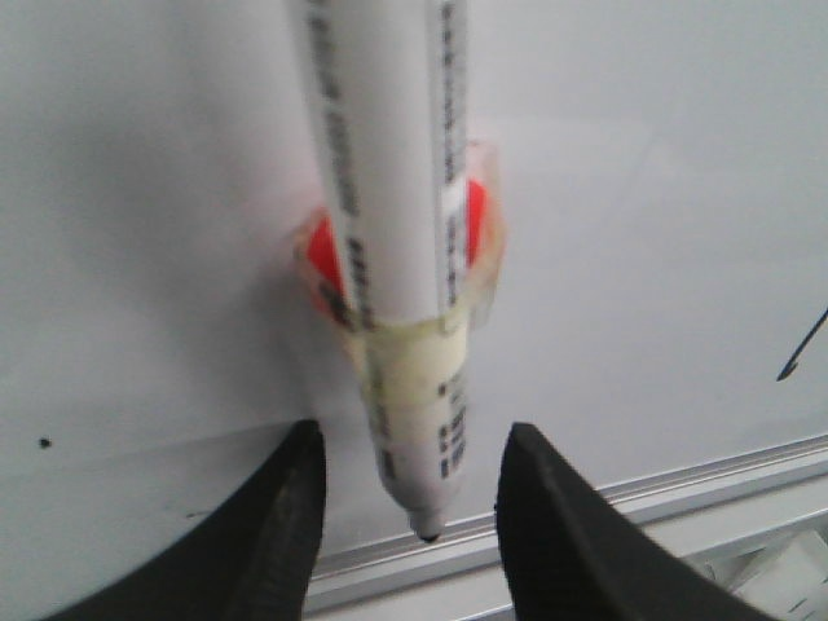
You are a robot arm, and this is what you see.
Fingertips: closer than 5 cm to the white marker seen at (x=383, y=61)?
No.
